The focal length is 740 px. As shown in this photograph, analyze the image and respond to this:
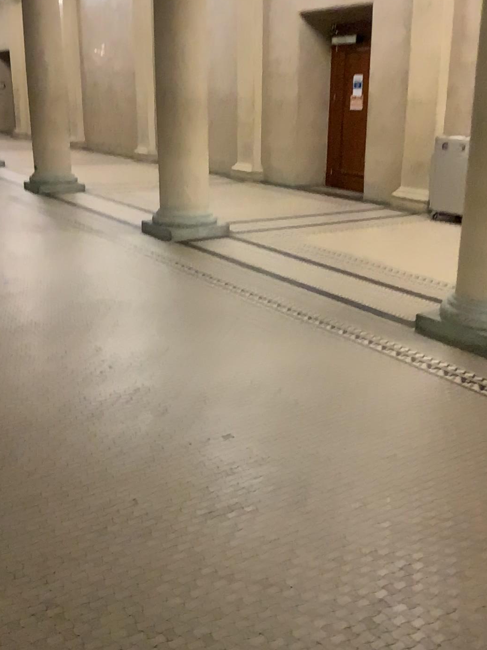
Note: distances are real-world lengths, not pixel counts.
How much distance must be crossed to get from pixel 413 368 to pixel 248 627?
2.28 metres

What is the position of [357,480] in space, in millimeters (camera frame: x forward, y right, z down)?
(2950, 453, 617)

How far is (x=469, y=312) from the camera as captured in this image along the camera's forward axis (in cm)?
446

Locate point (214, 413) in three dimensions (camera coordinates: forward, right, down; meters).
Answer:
(3.53, -0.14, 0.42)

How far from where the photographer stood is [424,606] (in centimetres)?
224

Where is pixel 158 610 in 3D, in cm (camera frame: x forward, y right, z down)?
(221, -25, 84)

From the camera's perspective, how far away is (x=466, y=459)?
10.2ft

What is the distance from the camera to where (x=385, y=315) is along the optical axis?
4966 millimetres

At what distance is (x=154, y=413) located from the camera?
351 centimetres

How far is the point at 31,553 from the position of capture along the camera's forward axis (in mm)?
2470

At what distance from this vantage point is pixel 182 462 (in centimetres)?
307

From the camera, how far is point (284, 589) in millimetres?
2308

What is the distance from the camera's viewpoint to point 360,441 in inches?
129
